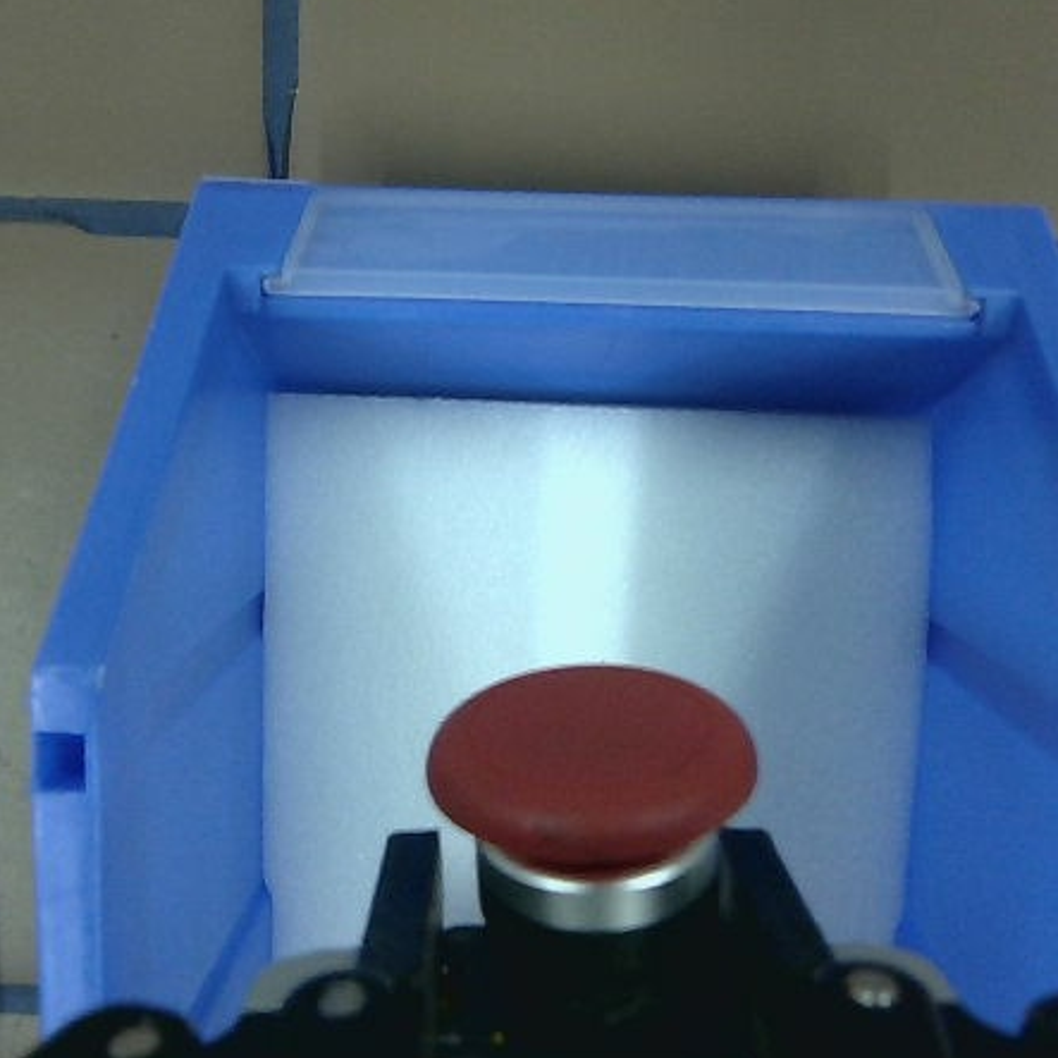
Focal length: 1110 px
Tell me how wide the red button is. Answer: About 4.1 cm
